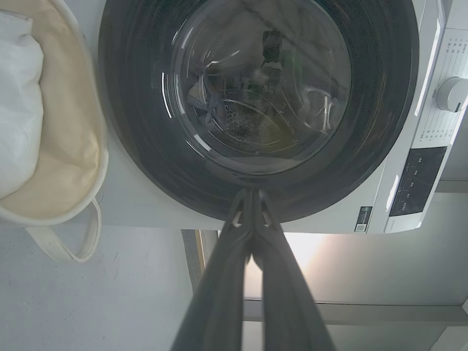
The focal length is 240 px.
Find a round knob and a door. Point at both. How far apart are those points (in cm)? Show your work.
Round knob: pixel (454, 93), depth ≈ 41.7 cm
Door: pixel (385, 97), depth ≈ 37.8 cm
Difference in the image plane ≈ 15.0 cm
Depth difference = 41.7 − 37.8 = 3.9 cm
Straight-line distance = √(difference in the image plane² + depth difference²) = √(15.0² + 3.9²) = 15.5 cm
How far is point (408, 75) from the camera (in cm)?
35.2
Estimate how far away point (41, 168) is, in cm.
37.3
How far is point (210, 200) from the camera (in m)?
0.47
